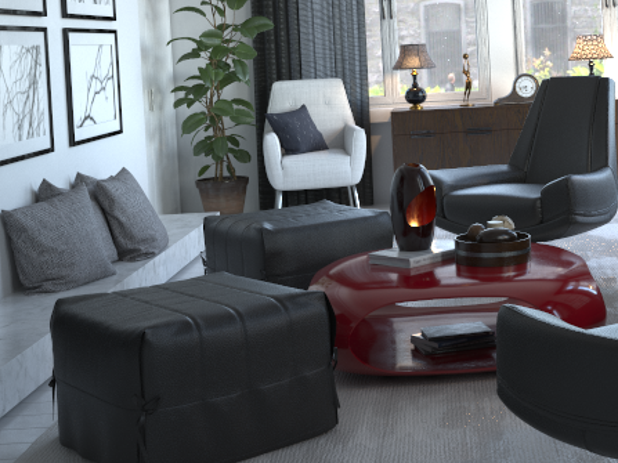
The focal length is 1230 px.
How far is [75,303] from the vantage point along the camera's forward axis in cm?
340

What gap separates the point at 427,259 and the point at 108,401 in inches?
47.6

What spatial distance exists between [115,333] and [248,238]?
154 cm

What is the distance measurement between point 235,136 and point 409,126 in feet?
4.07

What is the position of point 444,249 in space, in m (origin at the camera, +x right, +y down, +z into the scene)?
(0.44, 0.06, 3.98)

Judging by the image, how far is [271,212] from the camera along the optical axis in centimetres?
490

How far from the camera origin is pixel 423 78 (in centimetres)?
777

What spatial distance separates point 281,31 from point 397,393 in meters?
4.42

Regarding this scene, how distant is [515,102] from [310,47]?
134 cm

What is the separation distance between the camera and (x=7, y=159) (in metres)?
4.76

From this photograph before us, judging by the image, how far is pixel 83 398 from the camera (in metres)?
3.23

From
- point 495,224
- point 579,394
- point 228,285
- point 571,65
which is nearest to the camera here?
point 579,394

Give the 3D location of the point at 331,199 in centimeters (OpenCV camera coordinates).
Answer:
(14, -20, 779)

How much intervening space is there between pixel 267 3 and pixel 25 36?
2868 mm

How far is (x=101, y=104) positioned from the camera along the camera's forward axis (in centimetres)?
597

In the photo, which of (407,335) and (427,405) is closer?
(427,405)

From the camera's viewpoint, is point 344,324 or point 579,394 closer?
point 579,394

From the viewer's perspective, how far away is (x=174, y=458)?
306 cm

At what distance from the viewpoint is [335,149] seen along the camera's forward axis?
292 inches

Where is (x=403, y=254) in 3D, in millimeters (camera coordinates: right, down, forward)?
(300, 75, 3939)

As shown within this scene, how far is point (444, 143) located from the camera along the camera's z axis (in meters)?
7.30

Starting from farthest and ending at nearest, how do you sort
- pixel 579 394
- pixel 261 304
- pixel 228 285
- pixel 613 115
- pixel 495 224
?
pixel 613 115, pixel 495 224, pixel 228 285, pixel 261 304, pixel 579 394

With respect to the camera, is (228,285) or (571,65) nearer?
(228,285)
